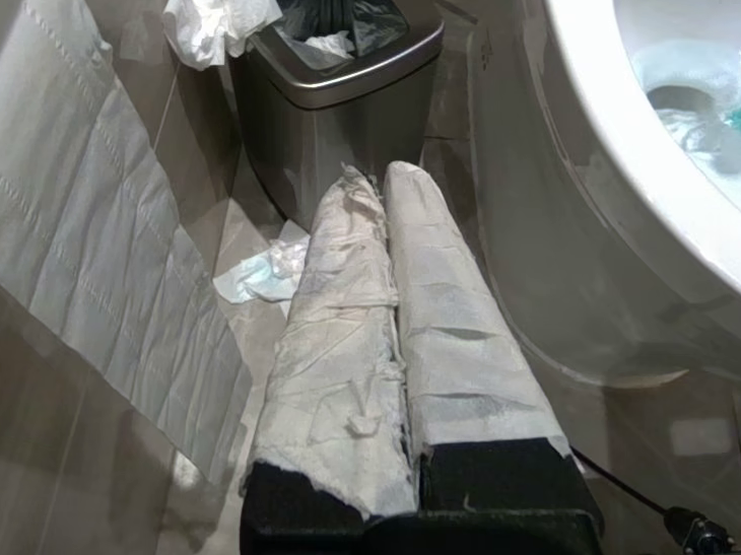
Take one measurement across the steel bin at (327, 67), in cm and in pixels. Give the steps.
True size ≈ 21.8 cm
Endpoints: (232, 85), (442, 46)
Size in pixels = √((442 − 232)² + (85 − 46)²) = 214 px
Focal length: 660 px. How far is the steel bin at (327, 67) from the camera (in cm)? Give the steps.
Distance = focal length × true size / size in pixels = 660 × 21.8 / 214 = 67.2 cm
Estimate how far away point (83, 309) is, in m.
0.252
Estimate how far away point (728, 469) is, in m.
0.715
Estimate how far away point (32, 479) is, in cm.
42.1
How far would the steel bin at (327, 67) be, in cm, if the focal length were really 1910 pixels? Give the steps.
Distance = focal length × true size / size in pixels = 1910 × 21.8 / 214 = 194.6 cm
